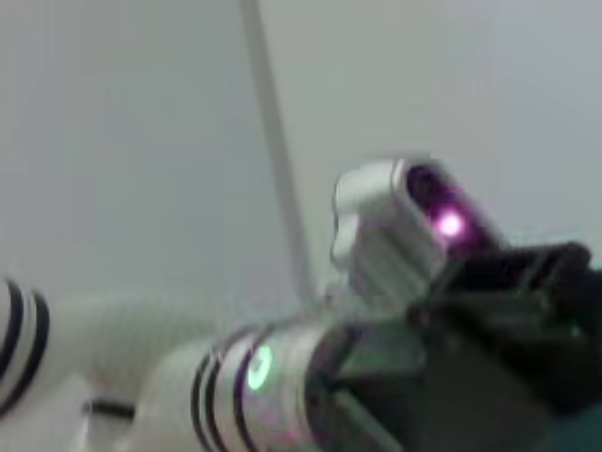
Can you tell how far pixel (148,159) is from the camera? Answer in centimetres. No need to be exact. 142 centimetres.
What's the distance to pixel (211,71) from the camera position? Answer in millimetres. 1446 millimetres.
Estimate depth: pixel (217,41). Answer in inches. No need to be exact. 57 inches.
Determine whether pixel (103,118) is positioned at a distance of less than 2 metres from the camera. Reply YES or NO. YES.
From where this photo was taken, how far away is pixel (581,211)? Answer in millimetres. 930 millimetres.
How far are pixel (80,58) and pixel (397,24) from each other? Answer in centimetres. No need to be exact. 43 centimetres.
